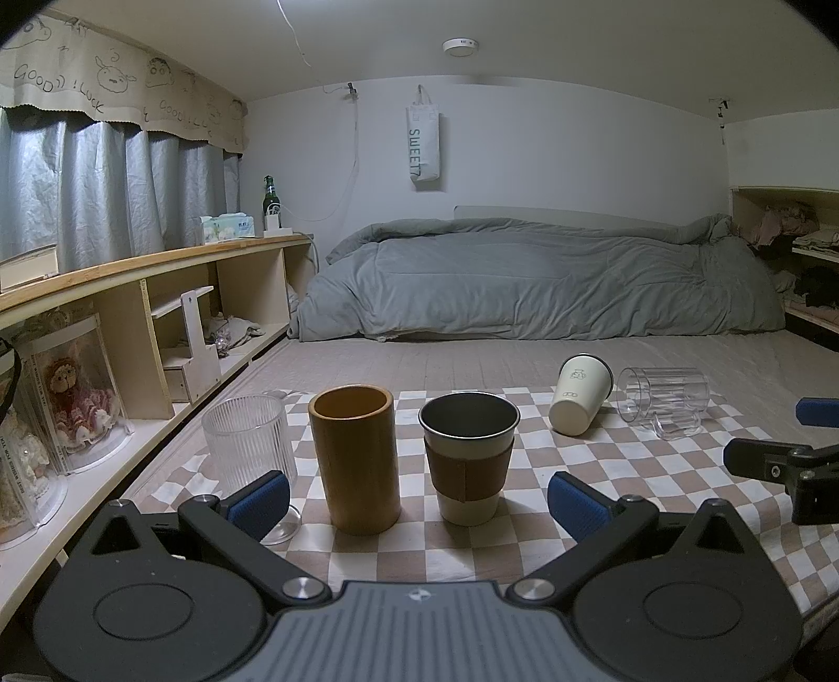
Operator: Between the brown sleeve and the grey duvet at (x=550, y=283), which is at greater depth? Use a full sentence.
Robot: In terms of distance to the camera, between the brown sleeve and the grey duvet the larger belongs to the grey duvet.
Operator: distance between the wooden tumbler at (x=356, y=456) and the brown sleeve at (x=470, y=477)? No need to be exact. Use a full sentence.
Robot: A straight line from the wooden tumbler to the brown sleeve would be 9 cm long.
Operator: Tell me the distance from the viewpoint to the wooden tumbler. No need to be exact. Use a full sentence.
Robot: By my estimate, the wooden tumbler is 30 cm from the camera.
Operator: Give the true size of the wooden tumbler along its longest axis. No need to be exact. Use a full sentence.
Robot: The length of the wooden tumbler is about 14 cm.
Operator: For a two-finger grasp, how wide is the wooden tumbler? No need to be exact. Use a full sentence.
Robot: The wooden tumbler is roughly 7 cm across.
